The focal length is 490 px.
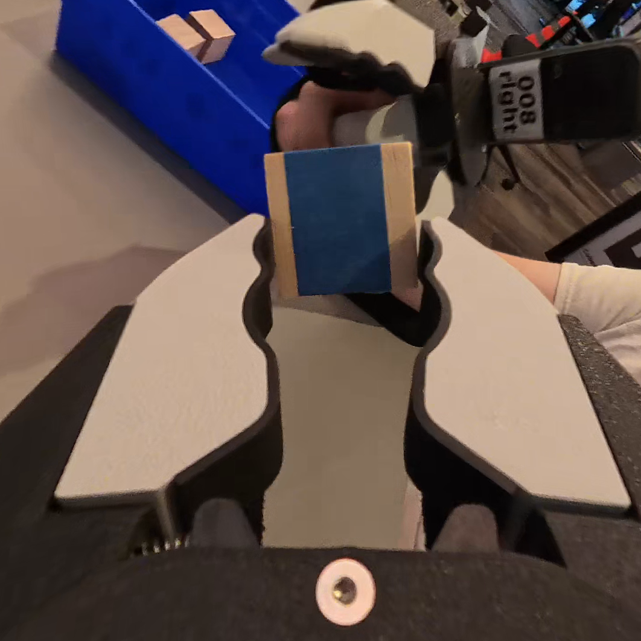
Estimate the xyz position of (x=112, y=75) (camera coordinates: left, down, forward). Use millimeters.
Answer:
(183, -221, 417)

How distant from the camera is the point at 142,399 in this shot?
0.257ft

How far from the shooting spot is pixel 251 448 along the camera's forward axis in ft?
0.243

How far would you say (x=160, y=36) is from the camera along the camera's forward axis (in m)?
0.365

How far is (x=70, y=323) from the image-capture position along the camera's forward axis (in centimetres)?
34.3

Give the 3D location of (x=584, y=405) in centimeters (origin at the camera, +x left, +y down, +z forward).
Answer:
(-4.1, 1.2, 7.5)

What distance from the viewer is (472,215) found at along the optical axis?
90.43 inches

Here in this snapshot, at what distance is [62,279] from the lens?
35.1 centimetres

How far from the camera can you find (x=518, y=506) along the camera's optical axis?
6.5 cm

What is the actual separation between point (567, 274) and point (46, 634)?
1.710 feet

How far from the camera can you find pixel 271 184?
0.122m

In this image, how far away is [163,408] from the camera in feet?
0.253

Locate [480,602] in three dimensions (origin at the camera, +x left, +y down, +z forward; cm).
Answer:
(-1.7, 2.8, 5.3)
